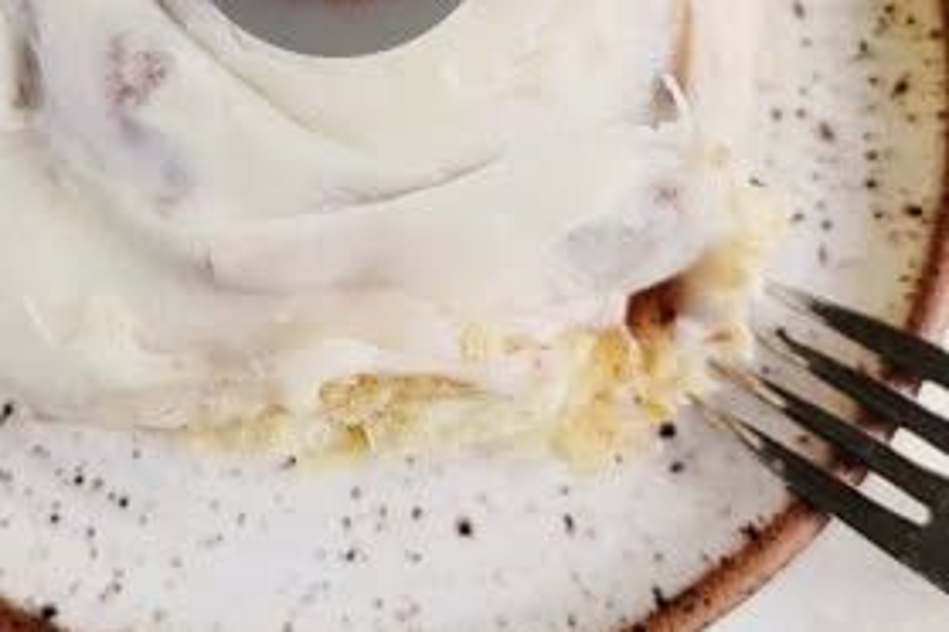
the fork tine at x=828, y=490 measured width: 0.4 cm
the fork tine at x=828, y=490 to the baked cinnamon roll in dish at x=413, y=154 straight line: 6.5 cm
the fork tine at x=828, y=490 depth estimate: 43.8 cm
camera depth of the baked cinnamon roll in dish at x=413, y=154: 41.2 cm
